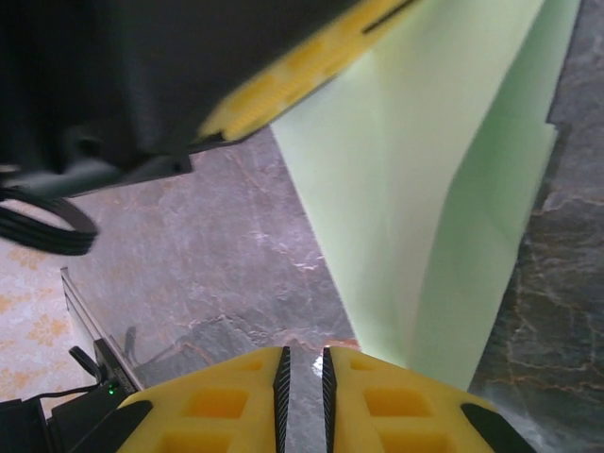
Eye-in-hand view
The horizontal and vertical correction to target the pale green paper sheet at pixel (376, 145) is 1.9 cm to the right and 4.7 cm up.
The forward distance from the fingertips along the gripper's pointing direction to the pale green paper sheet at pixel (376, 145) is 3.1 cm.
